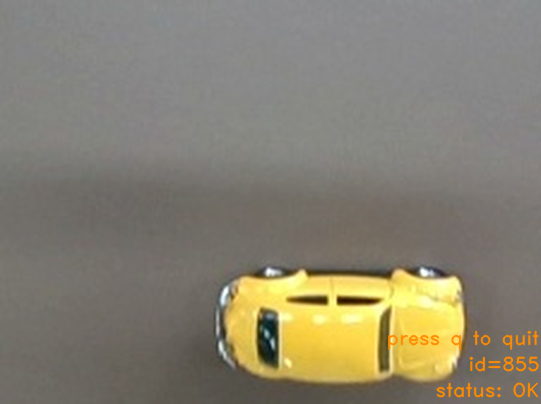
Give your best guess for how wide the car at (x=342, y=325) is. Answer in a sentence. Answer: That'd be about 5 centimetres.
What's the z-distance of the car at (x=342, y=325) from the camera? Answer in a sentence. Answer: That's 39 centimetres.
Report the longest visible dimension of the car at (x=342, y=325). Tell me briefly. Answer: Best guess, 11 centimetres.
